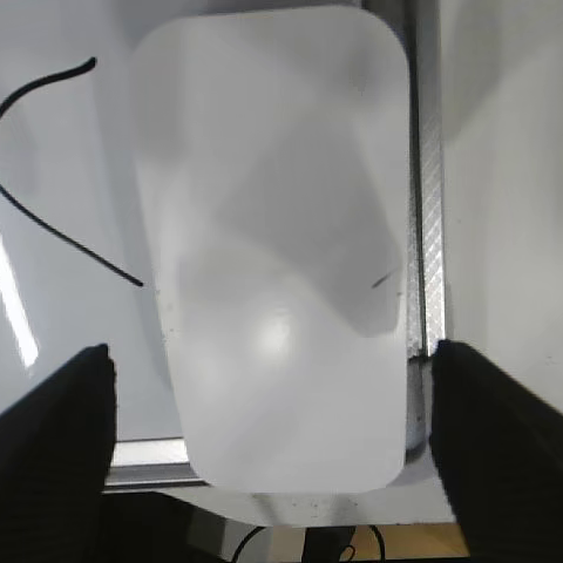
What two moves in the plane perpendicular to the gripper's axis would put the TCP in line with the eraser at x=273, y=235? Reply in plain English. The sideways and vertical offset from the gripper's axis to the eraser at x=273, y=235 is 0.1 cm to the right and 2.5 cm up.
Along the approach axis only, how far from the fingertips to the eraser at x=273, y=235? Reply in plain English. The forward offset of the eraser at x=273, y=235 from the gripper's fingertips along the gripper's axis is 2.0 cm.
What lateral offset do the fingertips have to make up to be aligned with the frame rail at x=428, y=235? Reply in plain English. Taken left-right from the claw, the frame rail at x=428, y=235 is located 4.5 cm to the right.
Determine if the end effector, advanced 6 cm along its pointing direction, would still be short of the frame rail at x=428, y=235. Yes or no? No.
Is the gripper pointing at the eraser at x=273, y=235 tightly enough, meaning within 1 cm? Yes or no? No.
